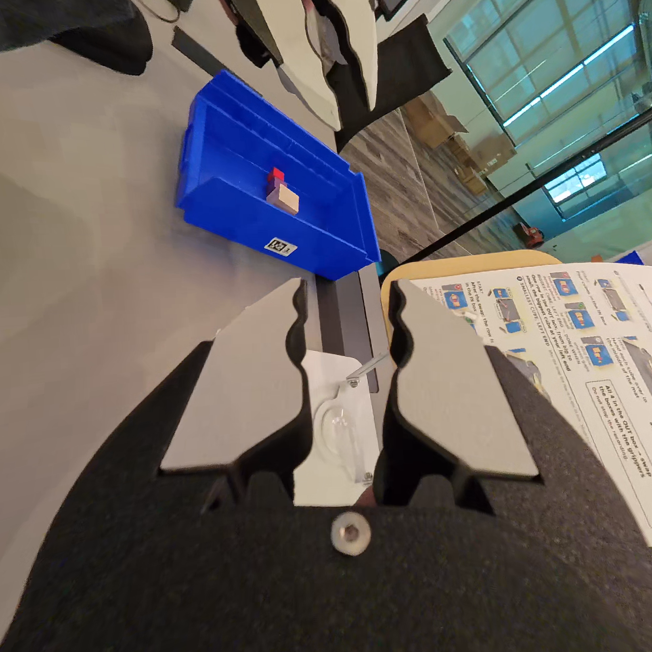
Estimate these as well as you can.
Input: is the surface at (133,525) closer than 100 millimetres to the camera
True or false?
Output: True.
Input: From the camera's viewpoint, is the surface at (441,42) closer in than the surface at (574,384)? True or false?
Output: False.
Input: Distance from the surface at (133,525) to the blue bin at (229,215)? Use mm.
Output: Roughly 408 millimetres.
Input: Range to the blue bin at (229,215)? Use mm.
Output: Roughly 416 millimetres.
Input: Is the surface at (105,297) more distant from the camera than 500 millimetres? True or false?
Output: False.
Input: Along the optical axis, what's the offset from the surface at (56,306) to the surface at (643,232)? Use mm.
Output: Roughly 3594 millimetres.
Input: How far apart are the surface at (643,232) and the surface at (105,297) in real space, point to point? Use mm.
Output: Roughly 5803 millimetres.
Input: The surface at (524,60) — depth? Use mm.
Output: Roughly 4506 millimetres.
